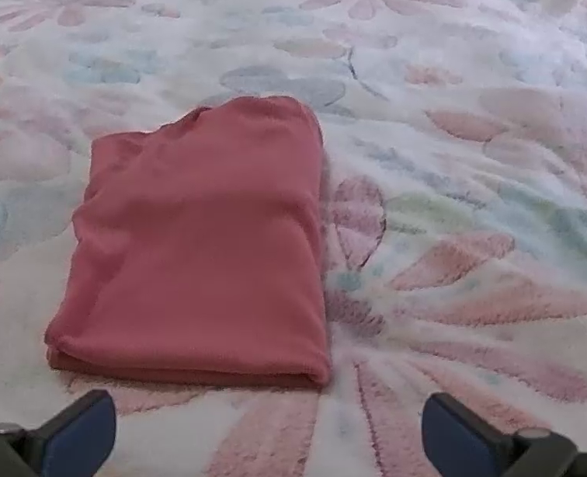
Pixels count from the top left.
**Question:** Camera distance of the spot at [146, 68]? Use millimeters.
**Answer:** about 782 mm

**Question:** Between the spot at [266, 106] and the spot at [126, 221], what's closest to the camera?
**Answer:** the spot at [126, 221]

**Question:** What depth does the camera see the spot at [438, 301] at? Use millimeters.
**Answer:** about 408 mm

